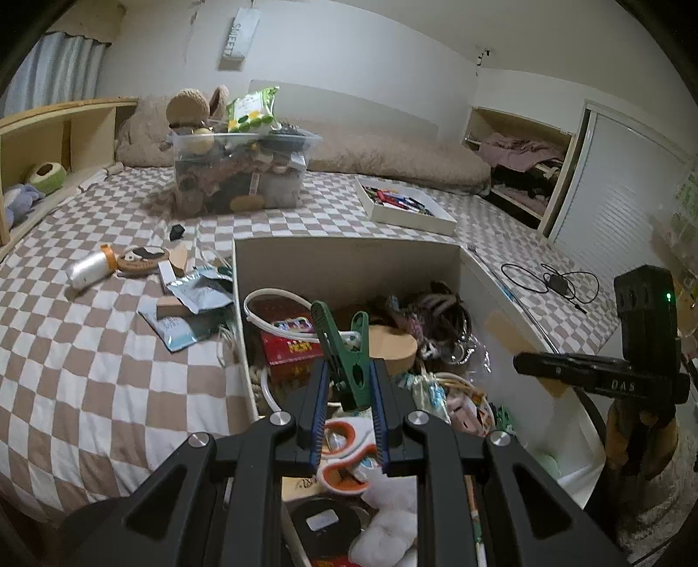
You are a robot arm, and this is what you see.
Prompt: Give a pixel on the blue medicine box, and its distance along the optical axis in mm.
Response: I can't tell, because I don't see any blue medicine box.

Prompt: Does the photo show an open white box? True or false?
Response: true

Prompt: Point to the green clothes peg, then give the depth in mm.
Response: (x=345, y=349), 118 mm

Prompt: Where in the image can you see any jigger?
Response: I can't spot any jigger.

